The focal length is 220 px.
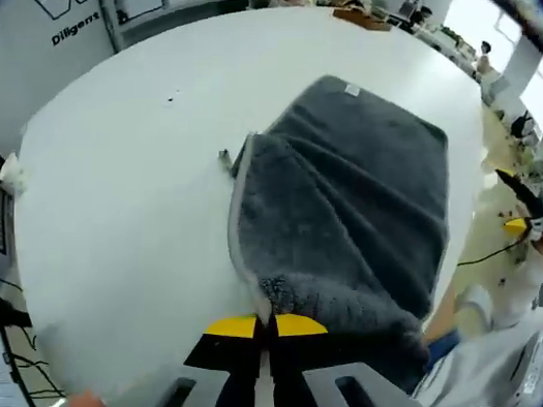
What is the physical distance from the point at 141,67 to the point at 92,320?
64.0 centimetres

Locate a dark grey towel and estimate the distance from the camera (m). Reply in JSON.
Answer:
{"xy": [351, 207], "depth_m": 0.268}

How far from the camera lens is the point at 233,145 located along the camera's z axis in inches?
12.60

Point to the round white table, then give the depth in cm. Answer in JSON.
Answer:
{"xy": [133, 207], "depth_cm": 26.5}

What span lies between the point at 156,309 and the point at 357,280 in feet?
0.763

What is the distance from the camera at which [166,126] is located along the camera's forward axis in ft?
1.110

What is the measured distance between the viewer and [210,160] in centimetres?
30.5

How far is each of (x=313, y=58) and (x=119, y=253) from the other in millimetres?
617

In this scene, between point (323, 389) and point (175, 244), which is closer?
point (323, 389)

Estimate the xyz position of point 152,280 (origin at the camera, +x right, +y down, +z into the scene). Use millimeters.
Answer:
(-142, 91, 223)

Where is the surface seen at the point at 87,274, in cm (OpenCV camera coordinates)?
(-25.6, 9.5, 21.3)

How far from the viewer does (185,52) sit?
499 mm

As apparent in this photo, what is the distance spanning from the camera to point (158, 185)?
0.282 metres

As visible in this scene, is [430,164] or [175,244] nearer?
[175,244]

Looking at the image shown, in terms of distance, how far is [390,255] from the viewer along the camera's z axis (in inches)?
9.51

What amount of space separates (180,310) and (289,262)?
0.135 m

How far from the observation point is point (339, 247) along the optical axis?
0.240 meters

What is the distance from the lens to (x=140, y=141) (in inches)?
12.67

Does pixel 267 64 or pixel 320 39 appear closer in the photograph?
pixel 267 64
